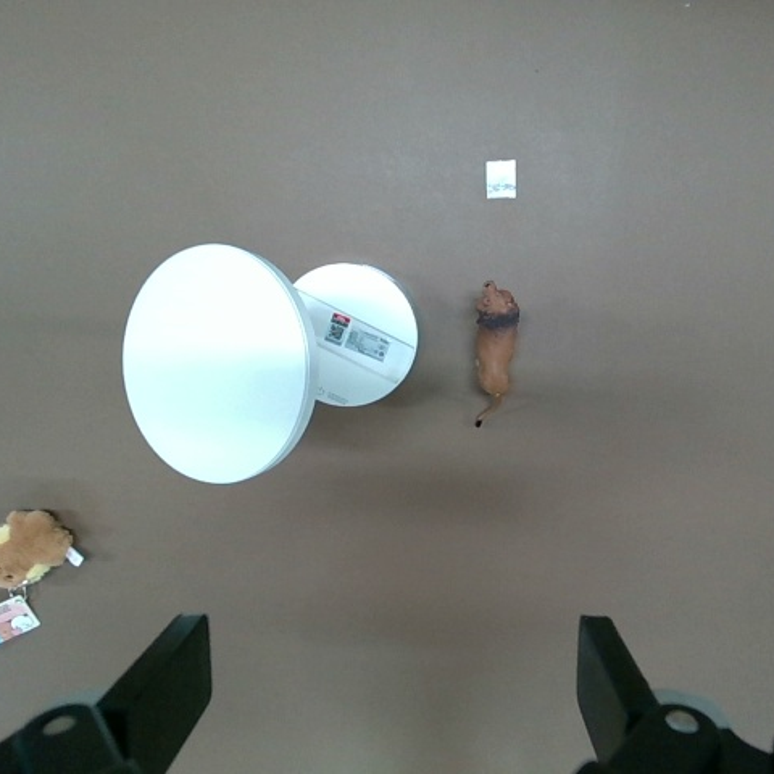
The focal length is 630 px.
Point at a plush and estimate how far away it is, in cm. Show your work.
Position in the image: (20, 549)
Endpoints: (3, 525), (42, 576)
Size in the image = √((42 - 3)² + (576 - 525)²) = 64 px
Physical size ≈ 5.8 cm
Distance = focal length × physical size / size in the image = 630 × 5.8 / 64 = 57.1 cm
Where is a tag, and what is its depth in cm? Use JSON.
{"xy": [8, 620], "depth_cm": 60.0}
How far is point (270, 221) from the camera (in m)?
0.523
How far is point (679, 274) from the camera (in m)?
0.528
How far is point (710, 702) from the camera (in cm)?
60.7
